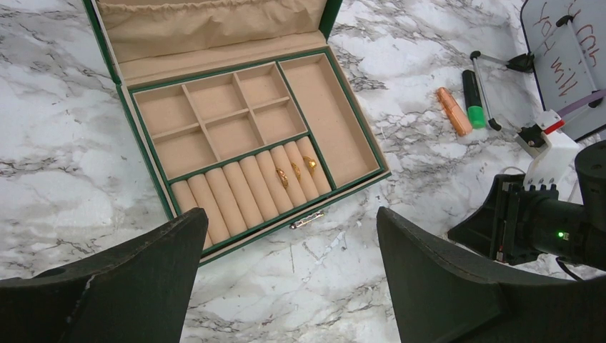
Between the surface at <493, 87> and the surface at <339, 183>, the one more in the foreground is the surface at <339, 183>.
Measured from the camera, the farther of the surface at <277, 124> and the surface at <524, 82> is the surface at <524, 82>.
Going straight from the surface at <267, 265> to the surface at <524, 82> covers 0.611 m.
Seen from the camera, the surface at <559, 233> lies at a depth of 0.295 m.
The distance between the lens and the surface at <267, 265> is 0.329 m.
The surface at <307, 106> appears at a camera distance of 0.349 m.
